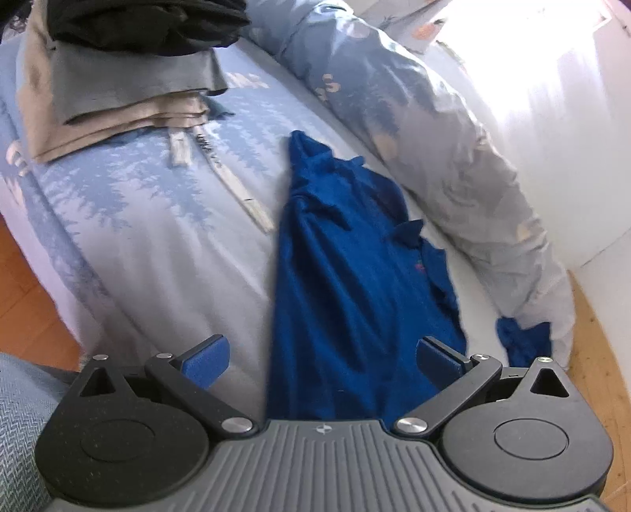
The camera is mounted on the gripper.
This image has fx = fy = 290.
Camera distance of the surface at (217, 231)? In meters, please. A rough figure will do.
0.26 m
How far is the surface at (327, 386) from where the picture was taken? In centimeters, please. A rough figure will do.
24 cm
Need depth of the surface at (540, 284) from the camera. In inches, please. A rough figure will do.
33 in
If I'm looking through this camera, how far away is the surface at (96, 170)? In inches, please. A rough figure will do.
7 in
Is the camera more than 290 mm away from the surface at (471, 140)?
yes
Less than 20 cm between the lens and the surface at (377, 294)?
no
